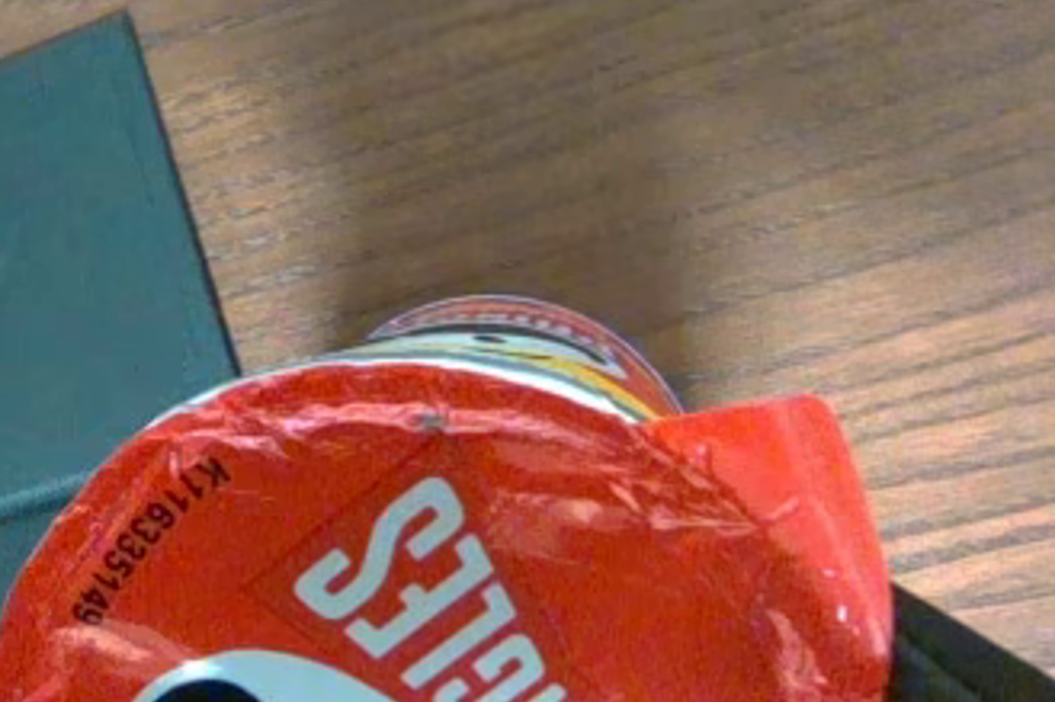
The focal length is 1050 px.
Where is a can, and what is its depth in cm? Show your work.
Pixel: (447, 597)
Edge pixels: (20, 573), (883, 573)
Span in pixels = 883 − 20 = 863 px
True span ≈ 6.4 cm
Depth = focal length × true span ÷ span in pixels = 1050 × 6.4 ÷ 863 = 7.8 cm
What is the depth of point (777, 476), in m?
0.07
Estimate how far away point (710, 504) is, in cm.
7.2
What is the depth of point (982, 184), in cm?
15.9
